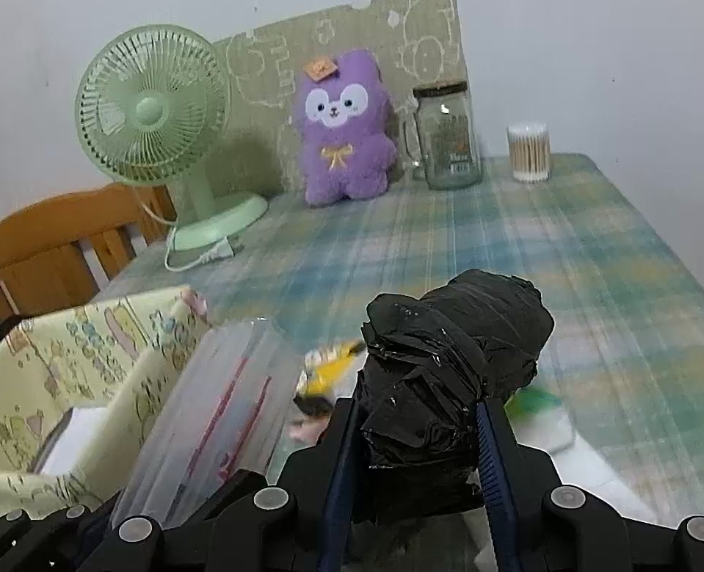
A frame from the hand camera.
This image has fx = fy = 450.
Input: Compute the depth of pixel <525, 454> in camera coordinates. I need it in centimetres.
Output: 8.9
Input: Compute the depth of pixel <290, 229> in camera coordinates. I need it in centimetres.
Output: 59.1
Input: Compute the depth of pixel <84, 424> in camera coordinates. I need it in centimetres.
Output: 32.1
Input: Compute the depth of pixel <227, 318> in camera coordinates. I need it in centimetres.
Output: 42.9
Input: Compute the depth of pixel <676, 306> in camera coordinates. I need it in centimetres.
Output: 27.7
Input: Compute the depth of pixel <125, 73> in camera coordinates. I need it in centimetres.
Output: 48.3
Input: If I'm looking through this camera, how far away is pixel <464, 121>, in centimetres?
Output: 54.5
